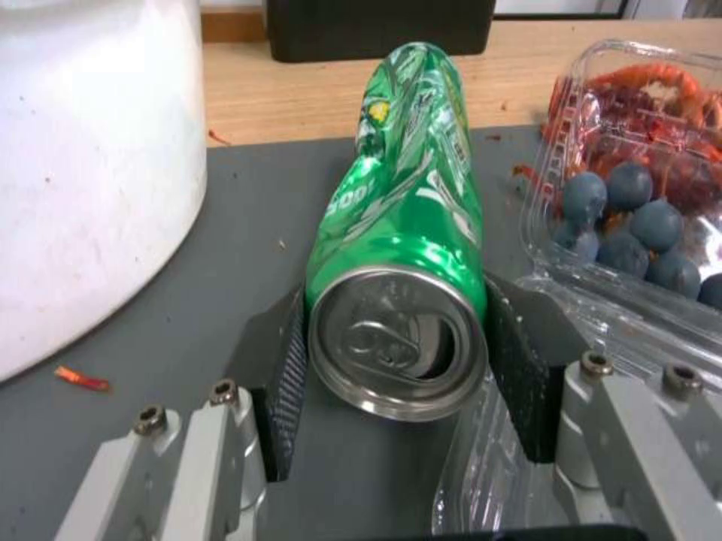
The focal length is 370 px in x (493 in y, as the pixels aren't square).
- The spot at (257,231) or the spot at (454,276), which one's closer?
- the spot at (454,276)
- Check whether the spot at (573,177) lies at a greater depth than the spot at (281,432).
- yes
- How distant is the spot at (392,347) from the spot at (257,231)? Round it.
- 11cm
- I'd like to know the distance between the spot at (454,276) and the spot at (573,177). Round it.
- 12cm
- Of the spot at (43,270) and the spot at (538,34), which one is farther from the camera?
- the spot at (538,34)
